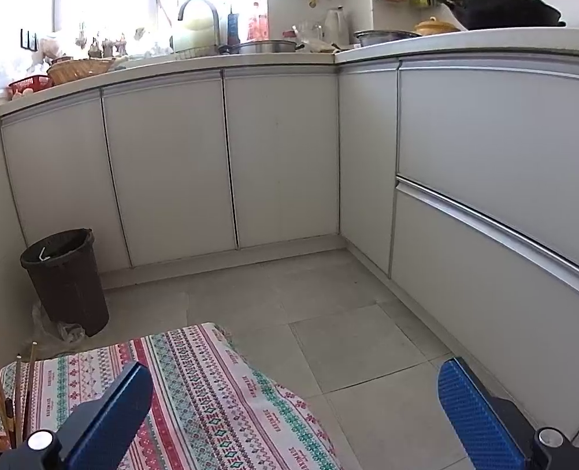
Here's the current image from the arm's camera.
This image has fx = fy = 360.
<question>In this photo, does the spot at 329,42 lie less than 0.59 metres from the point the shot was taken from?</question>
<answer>No.</answer>
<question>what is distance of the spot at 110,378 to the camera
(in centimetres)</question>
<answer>Roughly 47 centimetres.</answer>
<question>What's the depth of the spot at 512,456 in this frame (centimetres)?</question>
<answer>Roughly 6 centimetres.</answer>
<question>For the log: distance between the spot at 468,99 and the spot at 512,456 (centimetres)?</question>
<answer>Roughly 72 centimetres.</answer>
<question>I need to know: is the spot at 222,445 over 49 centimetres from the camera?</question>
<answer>No.</answer>
